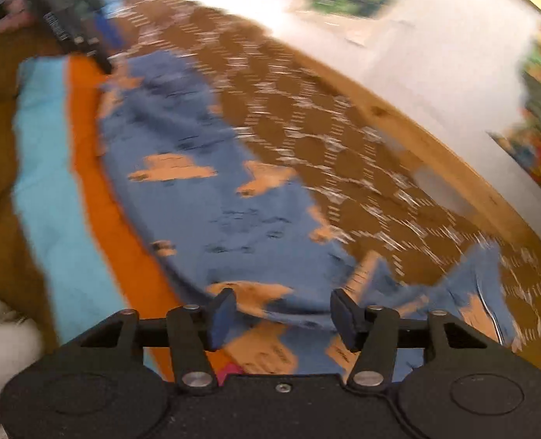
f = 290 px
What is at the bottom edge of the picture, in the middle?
a black two-fingered gripper
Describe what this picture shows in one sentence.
A black gripper is in front of a blue cloth with orange patches, which lies over a brown patterned fabric, with blue and orange strips at the left.
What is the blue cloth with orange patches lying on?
brown fabric with pale wavy lines
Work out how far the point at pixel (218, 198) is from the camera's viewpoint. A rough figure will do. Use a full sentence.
From the viewpoint of this photo, the point at pixel (218, 198) is 30 cm away.
